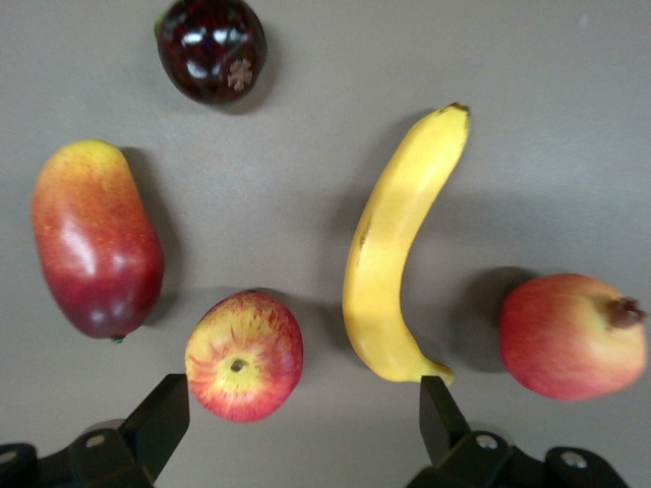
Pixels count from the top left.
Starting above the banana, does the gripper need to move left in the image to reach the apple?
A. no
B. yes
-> B. yes
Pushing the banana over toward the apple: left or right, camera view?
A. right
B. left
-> B. left
